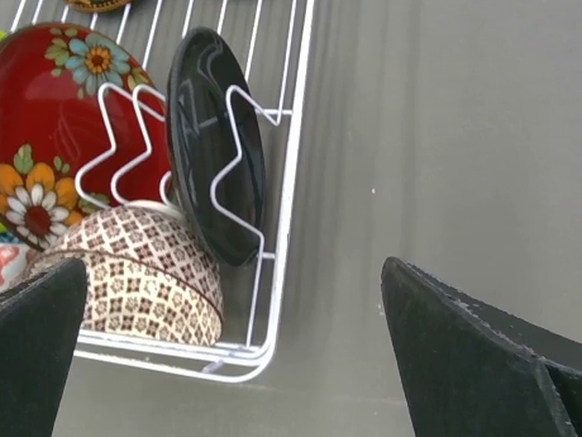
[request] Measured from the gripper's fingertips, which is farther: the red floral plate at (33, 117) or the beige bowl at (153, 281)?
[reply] the red floral plate
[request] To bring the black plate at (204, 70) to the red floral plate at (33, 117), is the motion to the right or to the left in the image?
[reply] left
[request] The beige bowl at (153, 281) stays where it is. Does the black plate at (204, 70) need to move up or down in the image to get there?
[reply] down
